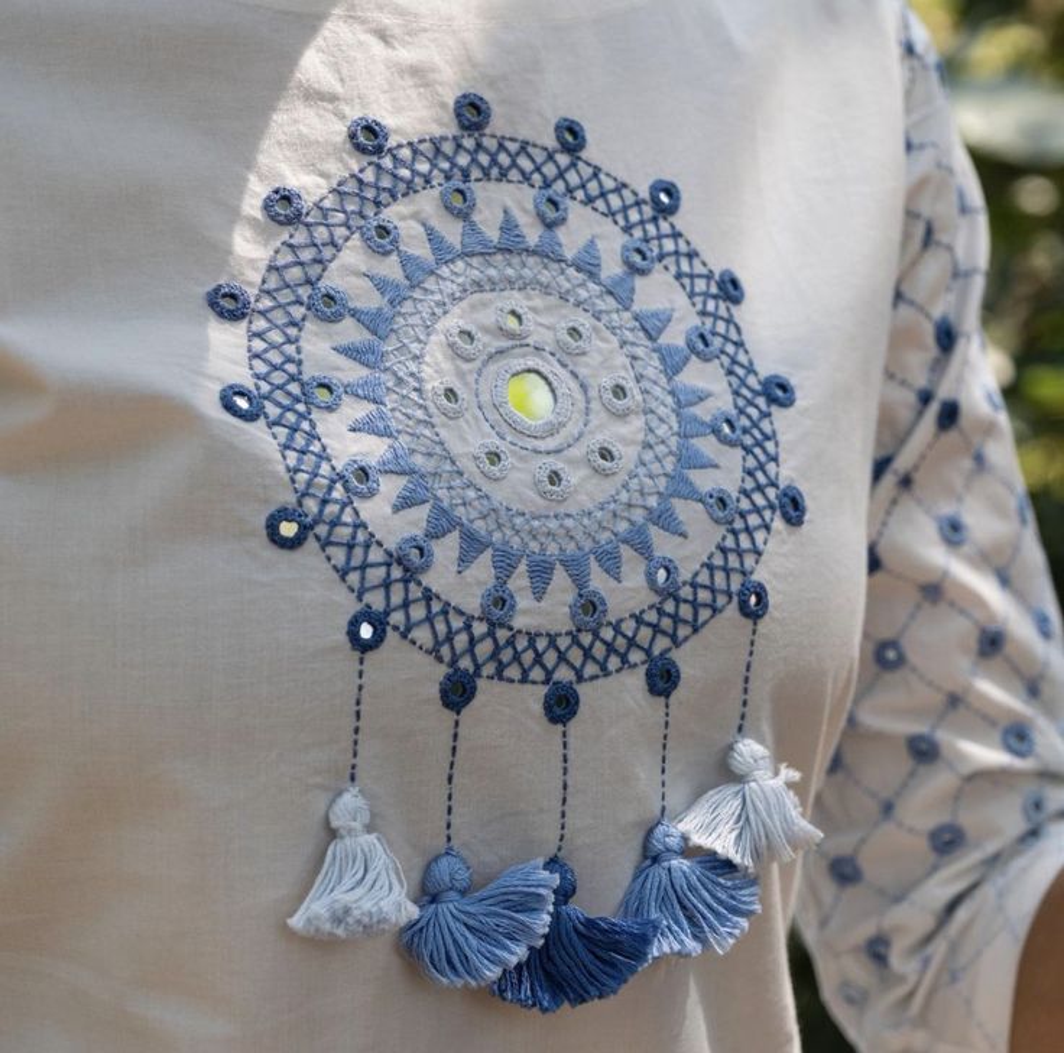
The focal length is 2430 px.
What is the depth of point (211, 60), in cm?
74.0
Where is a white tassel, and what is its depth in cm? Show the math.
Position in the image: (354, 880)
Opposite edges: (350, 935), (357, 787)
Span in the image = sqrt((357 - 350)^2 + (935 - 787)^2) = 148 px
Real span ≈ 4.3 cm
Distance = focal length * real span / span in the image = 2430 * 4.3 / 148 = 70.6 cm
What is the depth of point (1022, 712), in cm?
94.3
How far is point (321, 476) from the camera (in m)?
0.720
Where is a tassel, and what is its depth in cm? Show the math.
Position in the image: (577, 955)
Opposite edges: (503, 1000), (652, 919)
Span in the image = sqrt((652 - 503)^2 + (1000 - 919)^2) = 170 px
Real span ≈ 5.2 cm
Distance = focal length * real span / span in the image = 2430 * 5.2 / 170 = 74.3 cm
